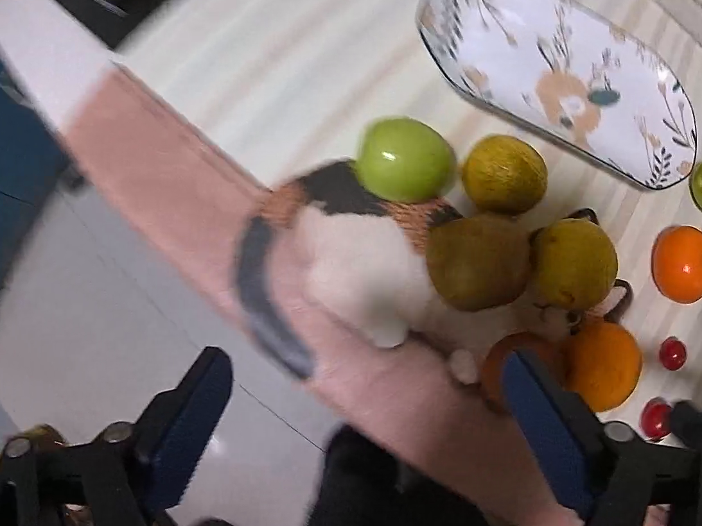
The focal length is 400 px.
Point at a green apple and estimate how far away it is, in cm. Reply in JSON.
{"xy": [403, 163], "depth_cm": 25.2}
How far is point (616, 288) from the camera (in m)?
0.284
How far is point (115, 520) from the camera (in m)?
0.042
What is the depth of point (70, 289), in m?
1.027
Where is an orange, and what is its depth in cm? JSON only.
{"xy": [682, 253], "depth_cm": 24.4}
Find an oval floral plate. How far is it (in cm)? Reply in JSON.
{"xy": [514, 45], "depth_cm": 30.9}
